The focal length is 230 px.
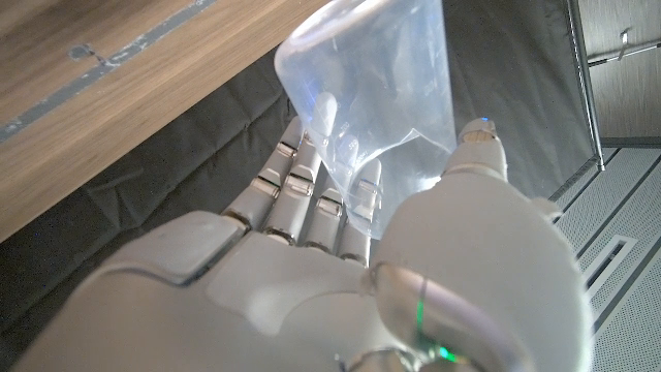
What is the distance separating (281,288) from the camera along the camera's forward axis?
0.209 ft

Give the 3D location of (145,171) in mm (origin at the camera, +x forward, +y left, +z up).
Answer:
(421, 348, 39)

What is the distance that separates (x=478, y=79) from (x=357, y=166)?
673mm

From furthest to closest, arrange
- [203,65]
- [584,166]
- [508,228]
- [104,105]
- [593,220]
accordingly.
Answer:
[593,220]
[584,166]
[203,65]
[104,105]
[508,228]

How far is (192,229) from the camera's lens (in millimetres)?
69

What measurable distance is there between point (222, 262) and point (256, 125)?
1.451ft

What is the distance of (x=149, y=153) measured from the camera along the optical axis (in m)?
0.418

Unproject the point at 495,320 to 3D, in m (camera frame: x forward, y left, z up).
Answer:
(0.045, -0.031, -0.023)

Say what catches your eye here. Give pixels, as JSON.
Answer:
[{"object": "clear measuring cup", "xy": [374, 87]}]

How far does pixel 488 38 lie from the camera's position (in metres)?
0.596

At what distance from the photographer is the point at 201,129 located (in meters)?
0.435

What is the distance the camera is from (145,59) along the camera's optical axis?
0.204 metres

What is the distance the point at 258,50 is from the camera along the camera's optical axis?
39.2 centimetres

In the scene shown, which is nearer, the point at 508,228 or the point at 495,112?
the point at 508,228

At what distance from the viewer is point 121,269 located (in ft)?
0.187

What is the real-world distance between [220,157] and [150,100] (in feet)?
0.578

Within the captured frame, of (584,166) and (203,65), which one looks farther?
(584,166)

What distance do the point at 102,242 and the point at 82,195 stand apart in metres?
0.084
